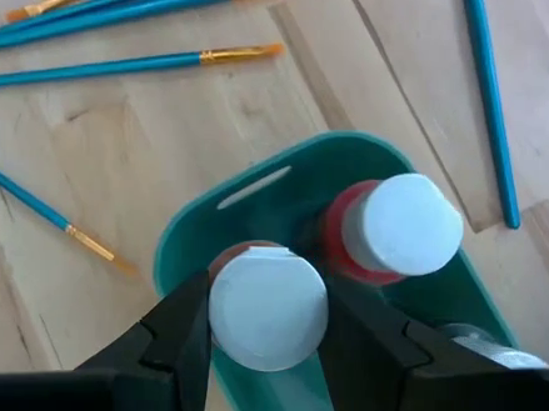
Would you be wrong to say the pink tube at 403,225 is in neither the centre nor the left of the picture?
no

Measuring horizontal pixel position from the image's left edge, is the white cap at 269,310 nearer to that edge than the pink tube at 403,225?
yes

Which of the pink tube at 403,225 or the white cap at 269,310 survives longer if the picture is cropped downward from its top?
the white cap

